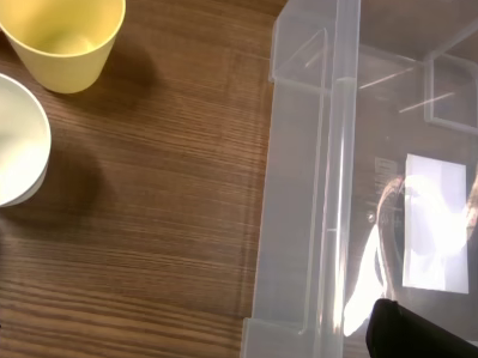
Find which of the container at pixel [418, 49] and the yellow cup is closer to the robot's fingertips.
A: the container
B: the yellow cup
B

